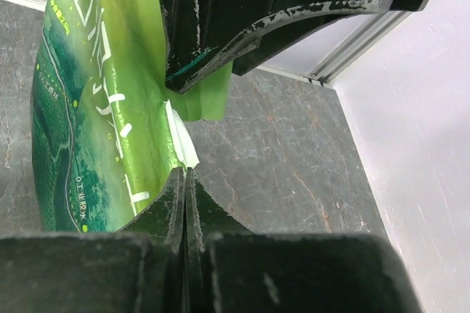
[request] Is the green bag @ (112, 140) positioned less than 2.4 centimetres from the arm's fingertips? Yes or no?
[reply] no
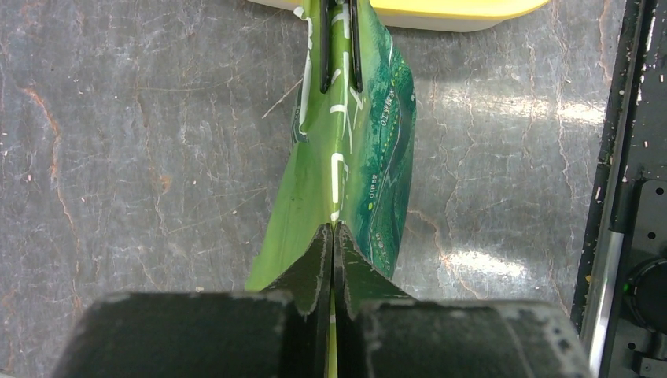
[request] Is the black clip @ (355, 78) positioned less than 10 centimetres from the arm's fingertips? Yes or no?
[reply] yes
